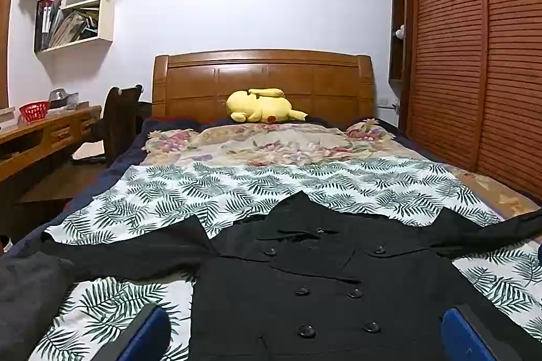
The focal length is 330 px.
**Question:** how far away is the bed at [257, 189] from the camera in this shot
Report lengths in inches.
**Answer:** 38.0 in

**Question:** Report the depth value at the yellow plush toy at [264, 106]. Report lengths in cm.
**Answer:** 179.6 cm

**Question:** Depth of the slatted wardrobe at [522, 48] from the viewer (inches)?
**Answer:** 34.2 in

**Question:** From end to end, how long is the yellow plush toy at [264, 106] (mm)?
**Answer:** 395 mm

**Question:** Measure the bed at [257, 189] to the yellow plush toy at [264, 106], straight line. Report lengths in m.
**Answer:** 1.001 m

